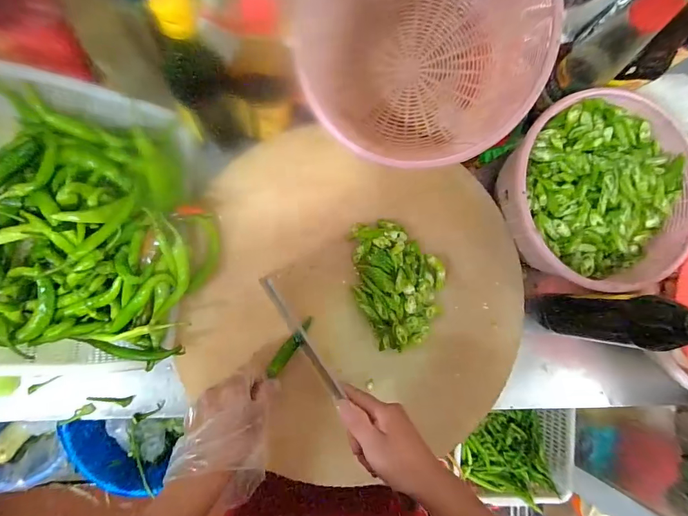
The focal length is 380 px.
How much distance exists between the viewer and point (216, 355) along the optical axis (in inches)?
17.78

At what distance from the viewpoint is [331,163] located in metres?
0.497

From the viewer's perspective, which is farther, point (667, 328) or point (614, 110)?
point (614, 110)

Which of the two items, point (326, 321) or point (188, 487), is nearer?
point (188, 487)

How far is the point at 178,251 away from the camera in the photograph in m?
0.416

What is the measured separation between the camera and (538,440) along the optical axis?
1.129m

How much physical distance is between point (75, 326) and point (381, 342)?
36.2 cm

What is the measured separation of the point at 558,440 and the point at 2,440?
1469mm

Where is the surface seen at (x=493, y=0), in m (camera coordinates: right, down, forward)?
(0.174, -0.300, 0.460)

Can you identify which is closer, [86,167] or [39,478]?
[86,167]

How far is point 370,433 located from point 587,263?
35.5cm

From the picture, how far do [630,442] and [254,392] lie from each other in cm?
101.9

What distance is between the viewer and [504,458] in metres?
1.075

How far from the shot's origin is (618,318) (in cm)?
48.9

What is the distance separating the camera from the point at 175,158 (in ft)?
1.502

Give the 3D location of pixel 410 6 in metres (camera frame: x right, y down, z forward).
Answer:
(0.081, -0.309, 0.479)

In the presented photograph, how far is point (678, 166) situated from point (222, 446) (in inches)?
25.28

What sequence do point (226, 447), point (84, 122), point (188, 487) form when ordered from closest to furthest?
point (188, 487) → point (226, 447) → point (84, 122)

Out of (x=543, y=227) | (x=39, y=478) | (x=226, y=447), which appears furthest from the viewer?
(x=39, y=478)

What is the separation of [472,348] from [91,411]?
1.664 ft

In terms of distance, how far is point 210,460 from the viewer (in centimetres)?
34.3

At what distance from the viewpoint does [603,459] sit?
1015mm

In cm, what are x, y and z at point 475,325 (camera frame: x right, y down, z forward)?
(17.8, 9.4, 52.0)
